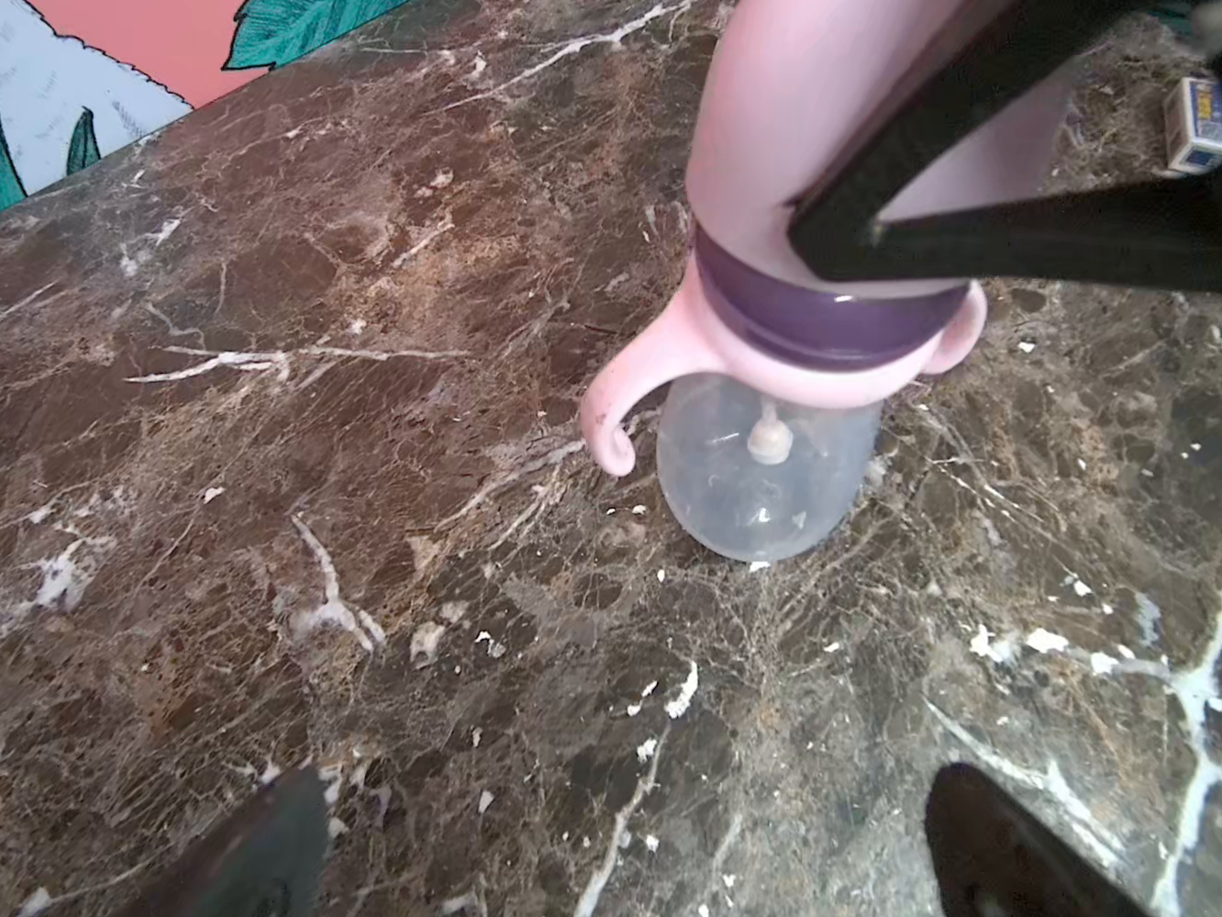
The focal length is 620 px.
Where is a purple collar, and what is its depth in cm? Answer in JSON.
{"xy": [800, 324], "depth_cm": 13.2}
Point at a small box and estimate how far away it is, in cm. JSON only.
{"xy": [1199, 122], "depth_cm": 35.3}
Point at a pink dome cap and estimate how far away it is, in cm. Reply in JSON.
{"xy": [782, 90], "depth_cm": 11.0}
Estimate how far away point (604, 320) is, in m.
0.32
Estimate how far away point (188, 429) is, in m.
0.29
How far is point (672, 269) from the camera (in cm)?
33.4
